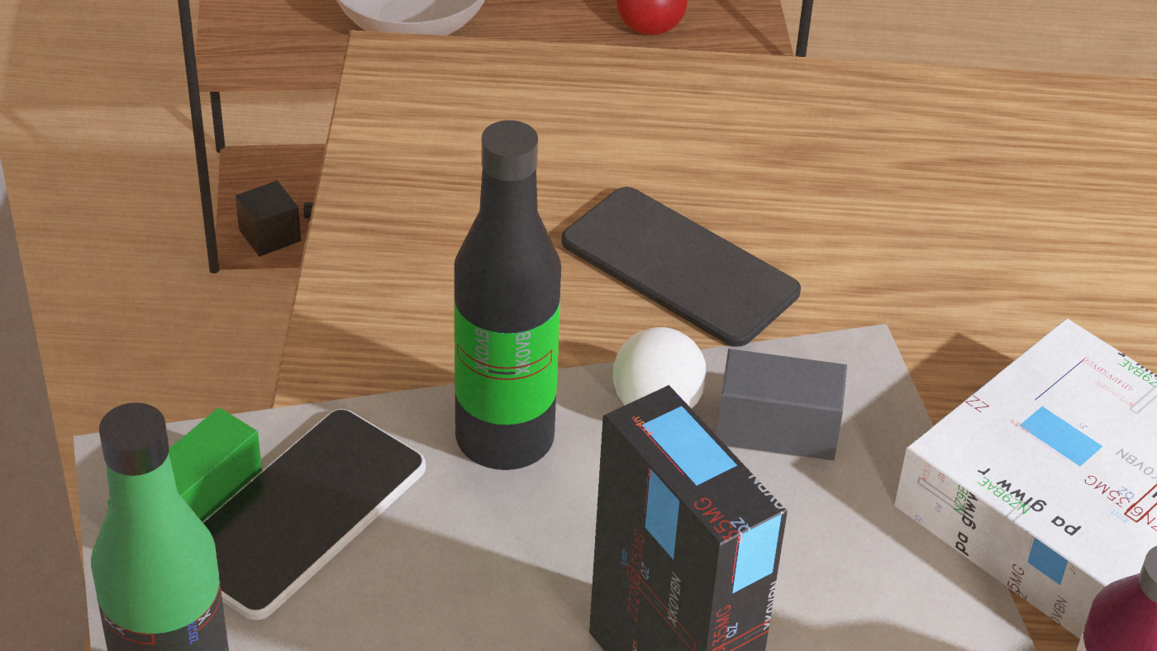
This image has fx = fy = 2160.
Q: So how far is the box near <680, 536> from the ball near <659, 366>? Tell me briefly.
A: They're about 0.8 ft apart.
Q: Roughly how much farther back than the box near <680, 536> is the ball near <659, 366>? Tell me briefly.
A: Looks like 0.7 ft.
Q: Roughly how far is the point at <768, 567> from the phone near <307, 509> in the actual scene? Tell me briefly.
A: Straight line: 1.0 ft.
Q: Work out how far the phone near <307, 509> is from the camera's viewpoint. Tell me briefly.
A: 4.1 ft, roughly.
